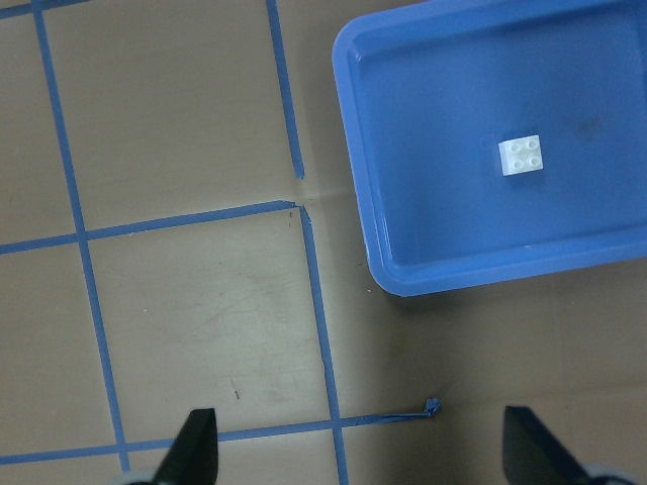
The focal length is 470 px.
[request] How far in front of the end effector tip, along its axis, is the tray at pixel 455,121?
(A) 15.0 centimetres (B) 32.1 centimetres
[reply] B
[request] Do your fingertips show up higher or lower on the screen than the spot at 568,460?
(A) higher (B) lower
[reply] A
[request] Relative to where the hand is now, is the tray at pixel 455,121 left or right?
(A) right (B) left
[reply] A
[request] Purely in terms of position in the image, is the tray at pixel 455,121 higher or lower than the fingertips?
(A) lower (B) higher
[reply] B
